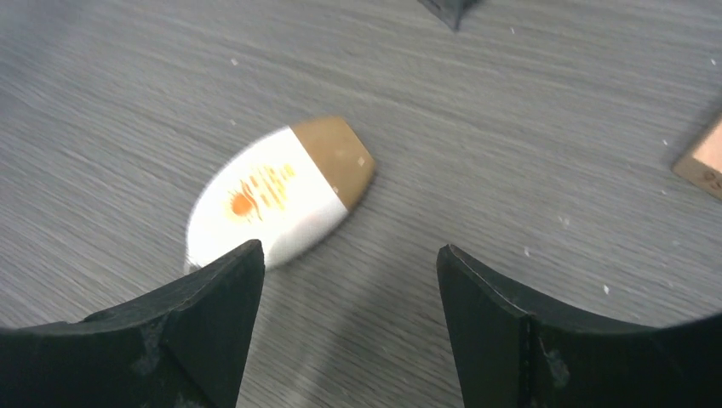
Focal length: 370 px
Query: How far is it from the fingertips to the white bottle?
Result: 5 centimetres
